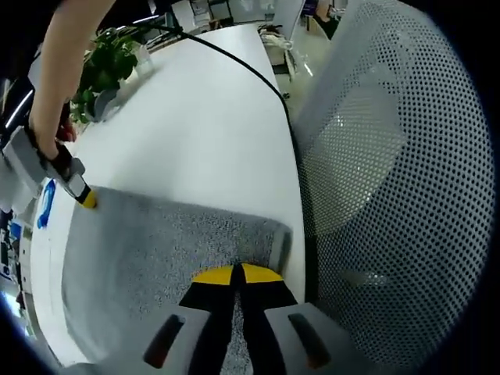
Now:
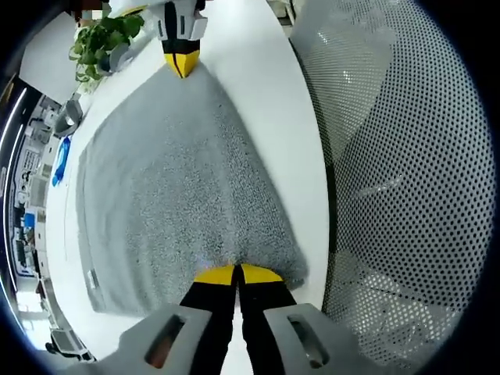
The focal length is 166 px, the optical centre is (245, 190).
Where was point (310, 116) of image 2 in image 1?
[300, 288]
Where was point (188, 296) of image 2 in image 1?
on the gripper
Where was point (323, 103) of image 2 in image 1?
[321, 261]
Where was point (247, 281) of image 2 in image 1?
on the gripper
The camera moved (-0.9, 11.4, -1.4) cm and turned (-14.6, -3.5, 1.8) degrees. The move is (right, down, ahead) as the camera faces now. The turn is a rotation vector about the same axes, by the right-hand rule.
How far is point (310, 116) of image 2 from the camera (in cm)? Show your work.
Match in image 1: (300, 288)
Lens distortion: too large to triangulate
Estimated depth ~ 13.5 cm
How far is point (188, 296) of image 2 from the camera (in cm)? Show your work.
Match in image 1: it moves with the camera, so can't triangulate
Estimated depth ~ 6.7 cm
